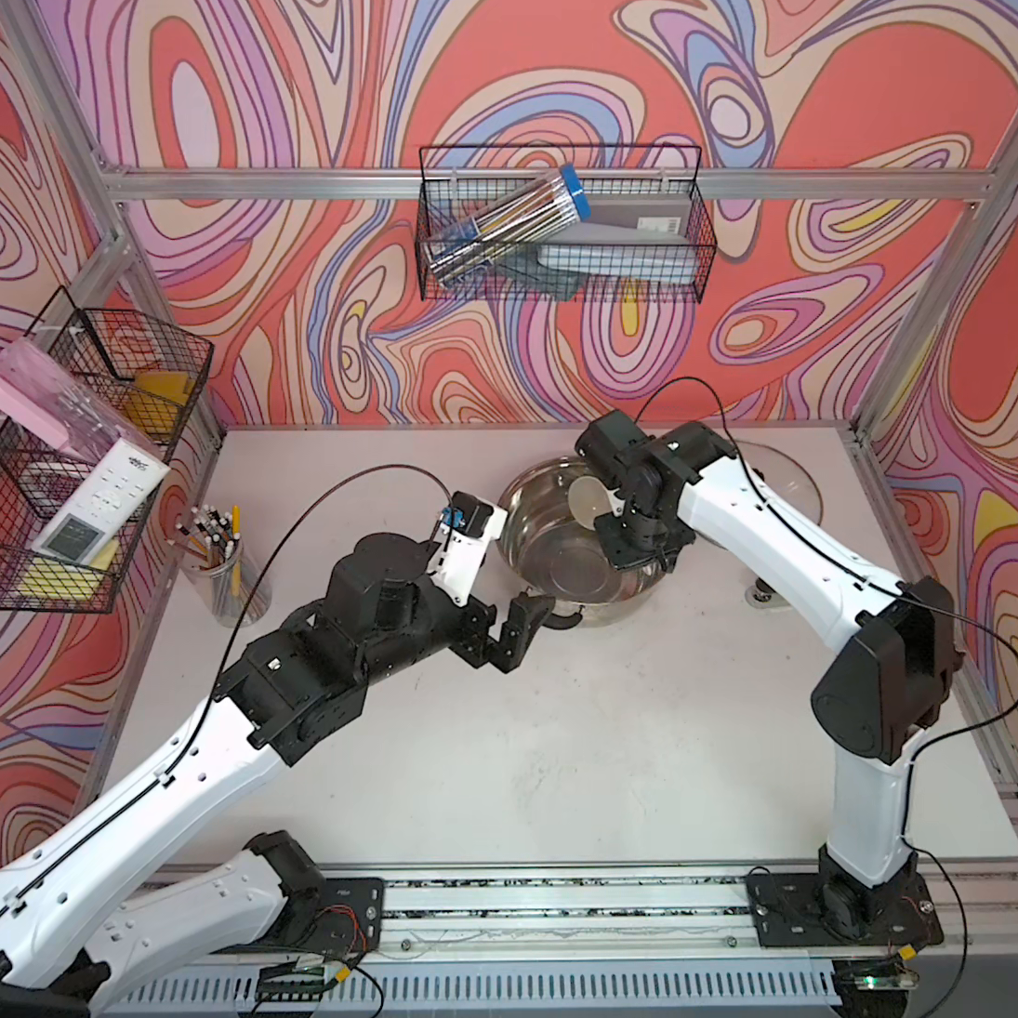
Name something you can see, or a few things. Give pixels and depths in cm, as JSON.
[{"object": "pink box in basket", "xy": [45, 392], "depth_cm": 72.0}, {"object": "white grey box in basket", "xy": [623, 236], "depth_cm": 89.7}, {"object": "clear pen holder cup", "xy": [211, 550], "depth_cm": 87.4}, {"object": "white calculator device", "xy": [119, 486], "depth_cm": 69.4}, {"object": "tube of pencils blue cap", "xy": [456, 256], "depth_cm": 82.2}, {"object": "yellow object in basket", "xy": [154, 399], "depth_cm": 79.1}]
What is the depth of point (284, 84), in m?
0.840
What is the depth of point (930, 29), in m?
0.800
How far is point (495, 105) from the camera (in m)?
0.864
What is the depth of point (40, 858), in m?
0.412
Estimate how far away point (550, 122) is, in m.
0.880
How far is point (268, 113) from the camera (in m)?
0.865
